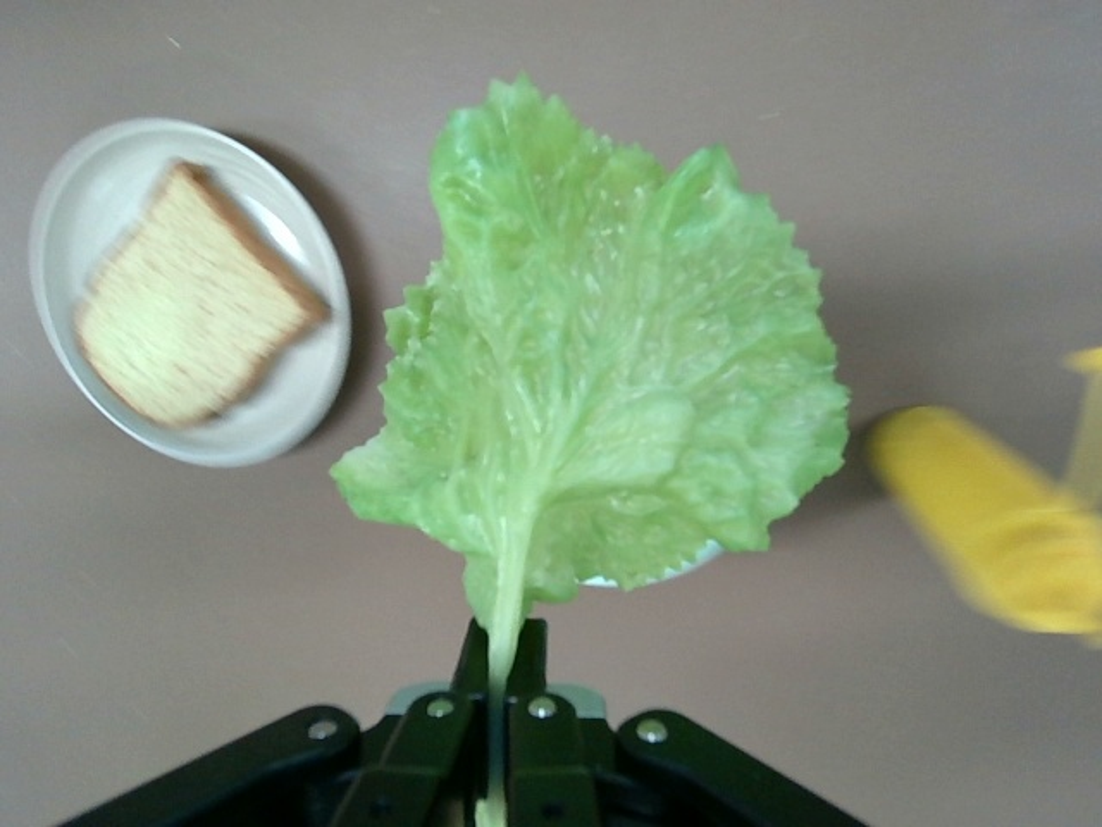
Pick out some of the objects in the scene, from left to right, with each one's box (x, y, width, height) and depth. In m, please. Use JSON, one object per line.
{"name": "white plate", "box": [29, 119, 322, 348], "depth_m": 0.385}
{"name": "bread slice", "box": [76, 162, 253, 265], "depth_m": 0.392}
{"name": "yellow bottle", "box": [868, 407, 234, 234], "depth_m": 0.231}

